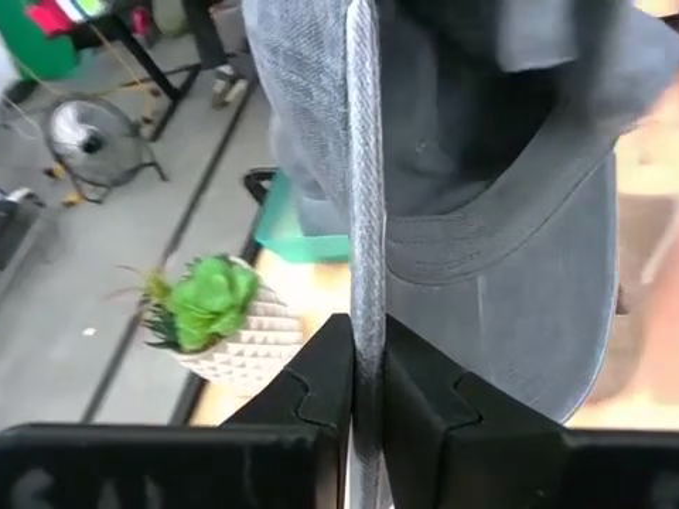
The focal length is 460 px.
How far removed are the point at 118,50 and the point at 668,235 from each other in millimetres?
3436

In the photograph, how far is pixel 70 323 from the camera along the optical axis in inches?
84.77

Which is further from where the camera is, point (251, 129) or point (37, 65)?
point (37, 65)

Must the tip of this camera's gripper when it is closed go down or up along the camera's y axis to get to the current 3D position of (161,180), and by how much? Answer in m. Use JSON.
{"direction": "up", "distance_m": 0.458}

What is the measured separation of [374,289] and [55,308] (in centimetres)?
263.5

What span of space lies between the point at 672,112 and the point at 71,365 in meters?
2.239

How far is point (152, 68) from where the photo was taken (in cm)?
304.3

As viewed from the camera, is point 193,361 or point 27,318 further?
point 27,318

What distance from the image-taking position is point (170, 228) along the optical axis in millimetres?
2317

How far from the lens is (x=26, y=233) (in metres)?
2.757

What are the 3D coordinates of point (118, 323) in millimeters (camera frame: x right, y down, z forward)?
(-1020, 316, 2031)

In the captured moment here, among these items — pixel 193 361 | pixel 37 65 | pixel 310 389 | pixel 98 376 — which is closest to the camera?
pixel 310 389

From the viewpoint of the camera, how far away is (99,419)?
68.11 inches

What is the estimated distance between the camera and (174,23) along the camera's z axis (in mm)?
3654

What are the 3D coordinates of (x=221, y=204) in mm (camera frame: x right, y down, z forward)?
(-600, -253, 2283)

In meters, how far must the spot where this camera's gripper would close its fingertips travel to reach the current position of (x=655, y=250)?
0.482

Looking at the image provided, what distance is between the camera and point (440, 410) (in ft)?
0.206

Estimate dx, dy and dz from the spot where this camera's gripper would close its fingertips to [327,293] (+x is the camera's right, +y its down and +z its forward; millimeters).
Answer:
(-19, 31, 499)

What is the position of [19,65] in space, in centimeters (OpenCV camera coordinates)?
(-280.9, -165.7, 380.2)

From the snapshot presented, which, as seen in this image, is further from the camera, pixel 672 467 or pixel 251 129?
pixel 251 129

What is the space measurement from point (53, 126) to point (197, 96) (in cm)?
99.1

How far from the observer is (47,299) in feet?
7.652

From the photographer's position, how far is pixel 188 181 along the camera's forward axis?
251.8 centimetres

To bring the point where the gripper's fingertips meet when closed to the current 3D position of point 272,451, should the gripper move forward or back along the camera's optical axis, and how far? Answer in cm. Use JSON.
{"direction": "back", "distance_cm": 7.6}

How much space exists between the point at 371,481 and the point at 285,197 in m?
0.622

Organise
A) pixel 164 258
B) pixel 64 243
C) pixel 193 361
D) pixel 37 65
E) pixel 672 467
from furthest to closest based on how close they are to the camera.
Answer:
pixel 37 65 → pixel 64 243 → pixel 164 258 → pixel 193 361 → pixel 672 467

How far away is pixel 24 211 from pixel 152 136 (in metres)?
0.982
